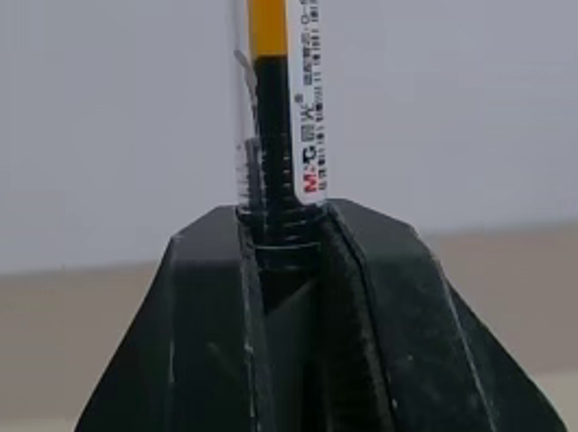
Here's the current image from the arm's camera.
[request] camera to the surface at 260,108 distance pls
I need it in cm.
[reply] 9.7 centimeters.
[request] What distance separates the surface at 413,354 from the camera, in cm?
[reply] 6.9 centimeters.
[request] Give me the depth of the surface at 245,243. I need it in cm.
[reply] 9.1 centimeters.
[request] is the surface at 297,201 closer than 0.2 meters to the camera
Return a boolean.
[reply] True
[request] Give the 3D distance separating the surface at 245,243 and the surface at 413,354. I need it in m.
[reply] 0.027 meters.
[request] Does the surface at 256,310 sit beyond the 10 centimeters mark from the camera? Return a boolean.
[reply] False
